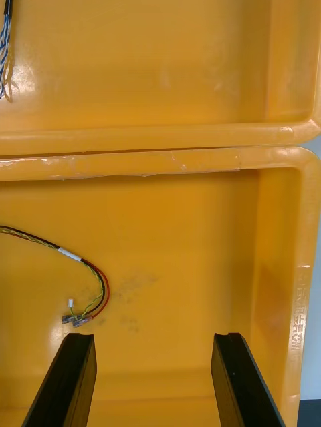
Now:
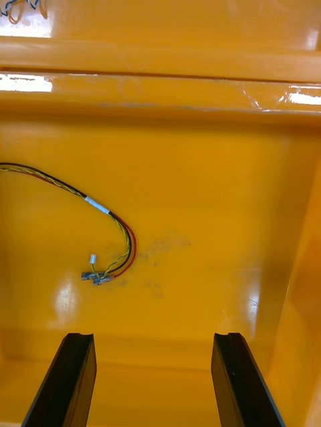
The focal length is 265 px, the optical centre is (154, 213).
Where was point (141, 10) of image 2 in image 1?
[90, 91]
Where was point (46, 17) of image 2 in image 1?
[11, 103]
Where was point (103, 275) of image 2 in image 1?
[81, 317]
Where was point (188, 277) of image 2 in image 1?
[160, 309]
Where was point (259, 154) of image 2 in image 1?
[206, 196]
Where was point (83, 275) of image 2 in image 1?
[63, 319]
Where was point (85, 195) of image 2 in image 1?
[58, 246]
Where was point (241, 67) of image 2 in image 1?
[168, 141]
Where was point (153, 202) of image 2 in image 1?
[119, 246]
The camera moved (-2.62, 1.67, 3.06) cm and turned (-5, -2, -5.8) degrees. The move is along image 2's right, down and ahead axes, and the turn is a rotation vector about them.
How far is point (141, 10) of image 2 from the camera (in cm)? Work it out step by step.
Same point in image 1: (90, 91)
Lens distortion: too large to triangulate
Depth by eye ≈ 18.9 cm
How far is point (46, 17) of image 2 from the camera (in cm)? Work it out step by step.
Same point in image 1: (11, 103)
Lens distortion: too large to triangulate
Depth by eye ≈ 19.3 cm
